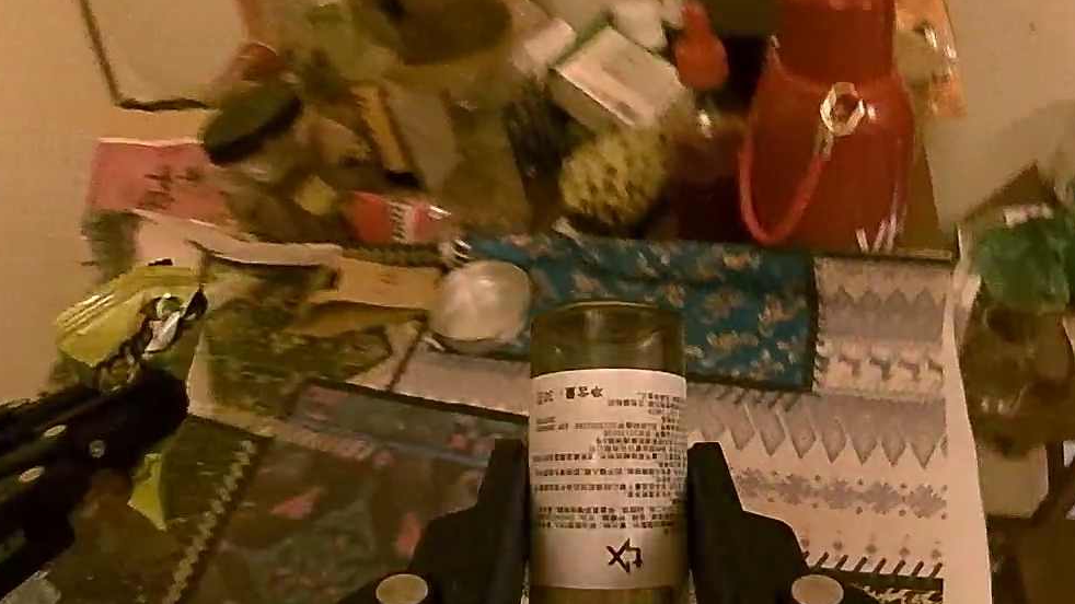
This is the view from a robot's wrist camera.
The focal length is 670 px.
Q: With the round metal tin at pixel [482, 301] as the goal, is the required motion of the red flask to the left or to the right in the image?
A: left
Q: Estimate the width of the round metal tin at pixel [482, 301]: is it below 130 mm?
A: yes
Q: Which way does the red flask have to go in the picture to reach the round metal tin at pixel [482, 301]? Up or down?
A: down
